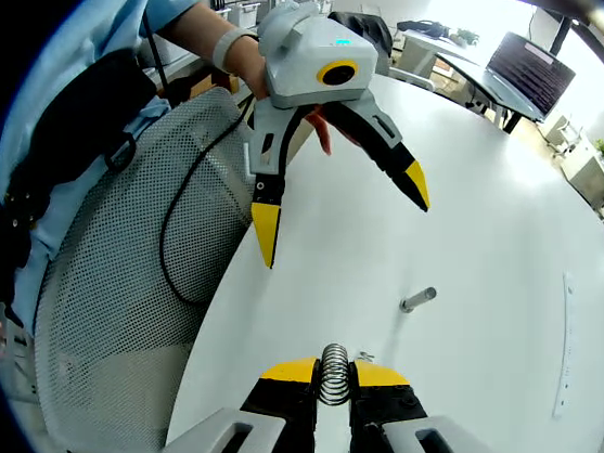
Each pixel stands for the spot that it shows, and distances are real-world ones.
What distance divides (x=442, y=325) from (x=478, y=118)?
60.9 cm

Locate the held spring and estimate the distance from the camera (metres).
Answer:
(335, 374), 0.091 metres

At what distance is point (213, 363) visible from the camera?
19.6 centimetres

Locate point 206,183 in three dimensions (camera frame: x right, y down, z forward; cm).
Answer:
(-11.5, -5.3, 25.7)

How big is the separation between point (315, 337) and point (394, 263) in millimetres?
124

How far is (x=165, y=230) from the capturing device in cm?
22.1

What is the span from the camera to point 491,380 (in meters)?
0.162

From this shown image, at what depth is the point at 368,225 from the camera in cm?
27.5

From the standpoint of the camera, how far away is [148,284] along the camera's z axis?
20.3cm

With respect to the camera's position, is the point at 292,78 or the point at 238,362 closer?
the point at 292,78

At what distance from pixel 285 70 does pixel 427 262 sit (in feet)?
0.830

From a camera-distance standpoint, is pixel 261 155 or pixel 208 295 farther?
pixel 208 295

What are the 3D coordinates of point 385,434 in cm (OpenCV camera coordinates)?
(2.1, 5.7, 4.1)

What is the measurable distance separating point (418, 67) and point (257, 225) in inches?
89.11

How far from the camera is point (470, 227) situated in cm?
27.6

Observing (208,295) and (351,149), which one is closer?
(208,295)

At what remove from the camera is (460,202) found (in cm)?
29.9

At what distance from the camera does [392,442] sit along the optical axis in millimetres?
37

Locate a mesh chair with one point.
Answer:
[114,333]
